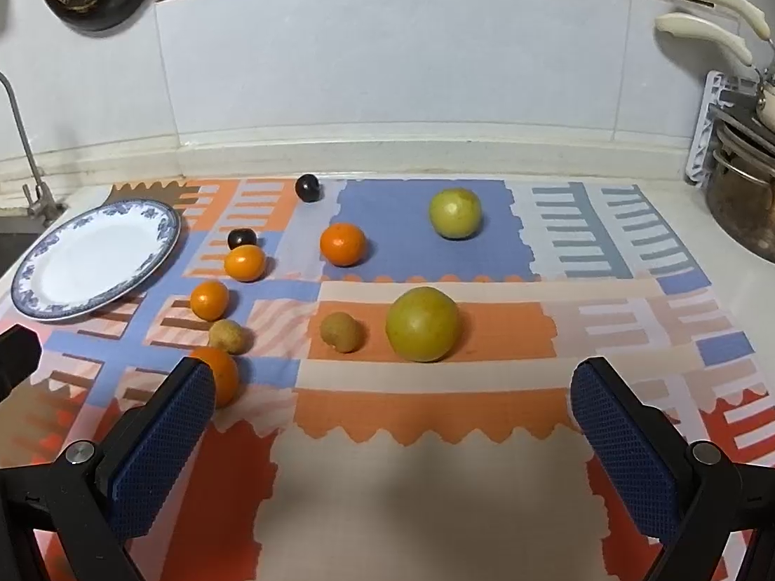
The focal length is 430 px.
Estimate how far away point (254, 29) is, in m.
0.451
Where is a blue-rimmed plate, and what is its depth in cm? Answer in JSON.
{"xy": [97, 256], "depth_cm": 39.2}
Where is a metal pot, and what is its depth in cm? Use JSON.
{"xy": [755, 200], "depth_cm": 34.8}
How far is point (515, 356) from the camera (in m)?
0.287
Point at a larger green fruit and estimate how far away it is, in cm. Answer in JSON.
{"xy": [423, 323], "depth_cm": 26.9}
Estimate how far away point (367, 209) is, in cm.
45.8
